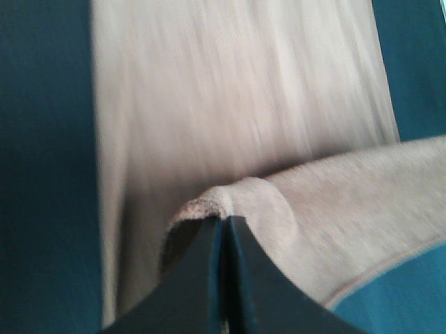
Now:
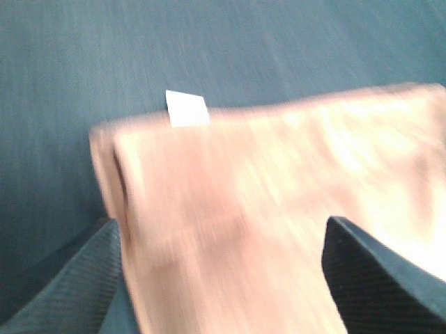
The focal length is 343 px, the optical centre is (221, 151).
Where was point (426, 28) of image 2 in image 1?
out of view
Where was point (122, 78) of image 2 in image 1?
out of view
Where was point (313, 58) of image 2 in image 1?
out of view
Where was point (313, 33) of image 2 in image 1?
out of view
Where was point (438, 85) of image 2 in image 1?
out of view
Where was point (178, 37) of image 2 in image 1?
out of view
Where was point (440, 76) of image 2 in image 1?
out of view
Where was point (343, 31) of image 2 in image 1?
out of view
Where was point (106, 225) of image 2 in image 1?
on the gripper
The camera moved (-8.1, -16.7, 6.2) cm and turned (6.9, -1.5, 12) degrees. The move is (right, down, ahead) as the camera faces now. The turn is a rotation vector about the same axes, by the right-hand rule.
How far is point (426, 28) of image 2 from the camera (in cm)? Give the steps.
Same point in image 1: out of view, so can't triangulate
Depth by eye: about 43.5 cm
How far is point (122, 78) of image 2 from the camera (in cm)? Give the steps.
Same point in image 1: out of view, so can't triangulate
Depth by eye: about 20.7 cm
